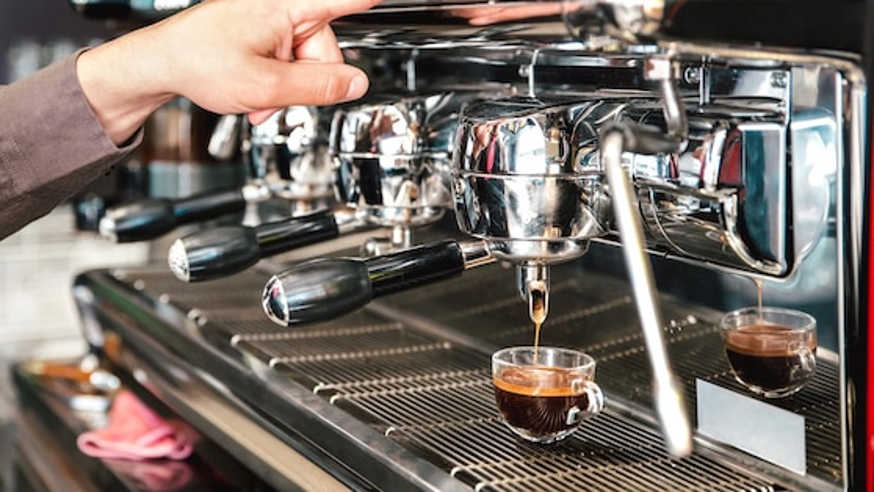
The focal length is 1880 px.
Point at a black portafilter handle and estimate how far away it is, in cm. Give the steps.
Pixel: (362, 279)
Edge pixels: (262, 304), (487, 248)
Apparent span = sqrt((487 - 262)**2 + (304 - 248)**2) = 232 px
Physical span ~ 15.5 cm
Depth = focal length * physical span / apparent span = 1880 * 15.5 / 232 = 125.6 cm
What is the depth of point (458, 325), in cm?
161.0
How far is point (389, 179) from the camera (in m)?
1.393
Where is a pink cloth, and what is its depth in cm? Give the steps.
Pixel: (133, 434)
Edge pixels: (82, 433), (191, 444)
Apparent span = sqrt((191 - 82)**2 + (444 - 433)**2) = 110 px
Physical span ~ 9.7 cm
Depth = focal length * physical span / apparent span = 1880 * 9.7 / 110 = 165.8 cm
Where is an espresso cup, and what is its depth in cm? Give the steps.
Pixel: (545, 390)
Edge pixels: (494, 378), (602, 405)
Apparent span = sqrt((602 - 494)**2 + (405 - 378)**2) = 111 px
Physical span ~ 7.6 cm
Depth = focal length * physical span / apparent span = 1880 * 7.6 / 111 = 128.7 cm
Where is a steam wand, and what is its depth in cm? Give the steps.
Pixel: (636, 249)
Edge pixels: (649, 65), (671, 453)
Apparent span = sqrt((671 - 649)**2 + (453 - 65)**2) = 389 px
Physical span ~ 21.1 cm
Depth = focal length * physical span / apparent span = 1880 * 21.1 / 389 = 102.0 cm
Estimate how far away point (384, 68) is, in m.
1.628
